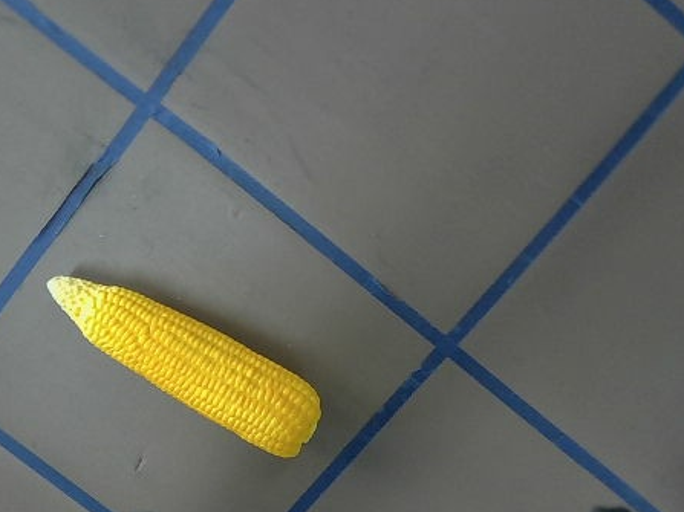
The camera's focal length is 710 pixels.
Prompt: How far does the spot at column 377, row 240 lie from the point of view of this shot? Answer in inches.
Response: 17.6

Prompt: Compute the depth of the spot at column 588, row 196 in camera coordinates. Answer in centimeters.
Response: 44.5

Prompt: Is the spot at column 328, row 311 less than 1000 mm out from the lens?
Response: Yes.

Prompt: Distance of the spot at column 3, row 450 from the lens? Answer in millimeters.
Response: 465

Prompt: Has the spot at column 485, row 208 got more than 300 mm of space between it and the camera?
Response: Yes.

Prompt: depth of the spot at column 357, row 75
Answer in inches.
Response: 17.0

